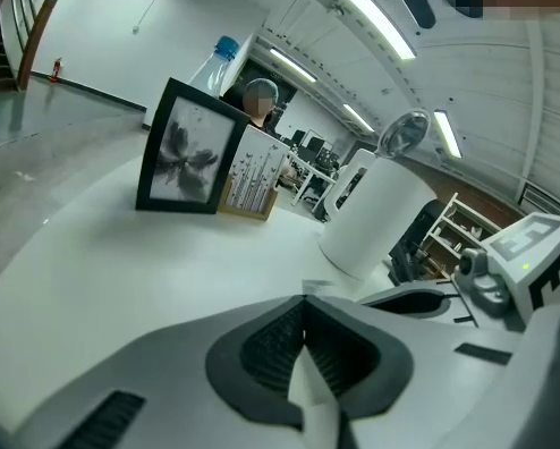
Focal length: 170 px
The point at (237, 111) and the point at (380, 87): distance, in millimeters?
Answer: I get 3885 mm.
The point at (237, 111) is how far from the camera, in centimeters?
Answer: It's roughly 19.7 cm from the lens.
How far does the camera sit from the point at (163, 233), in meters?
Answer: Close to 0.182 m.
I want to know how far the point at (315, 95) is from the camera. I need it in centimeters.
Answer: 399.6 cm or so.
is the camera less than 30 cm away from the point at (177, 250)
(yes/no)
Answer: yes
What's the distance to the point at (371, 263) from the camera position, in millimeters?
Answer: 291 mm.
